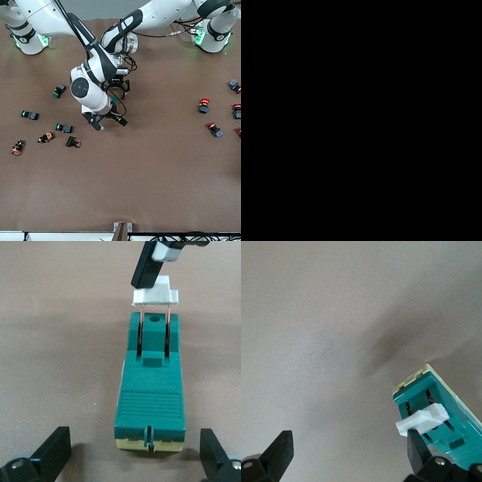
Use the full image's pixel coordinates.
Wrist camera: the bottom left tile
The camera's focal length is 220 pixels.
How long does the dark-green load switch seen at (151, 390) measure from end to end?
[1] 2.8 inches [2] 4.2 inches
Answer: [2]
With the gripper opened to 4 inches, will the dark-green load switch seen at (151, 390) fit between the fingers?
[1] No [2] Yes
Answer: [2]
